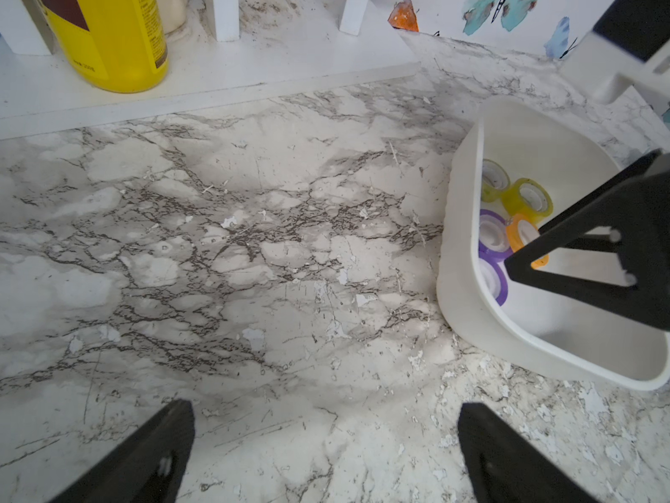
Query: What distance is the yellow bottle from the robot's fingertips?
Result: Approximately 25.8cm.
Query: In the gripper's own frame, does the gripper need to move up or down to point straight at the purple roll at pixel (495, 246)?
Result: Down.
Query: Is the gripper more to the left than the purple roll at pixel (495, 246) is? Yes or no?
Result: Yes.
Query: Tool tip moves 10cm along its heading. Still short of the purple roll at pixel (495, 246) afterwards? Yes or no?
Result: Yes.
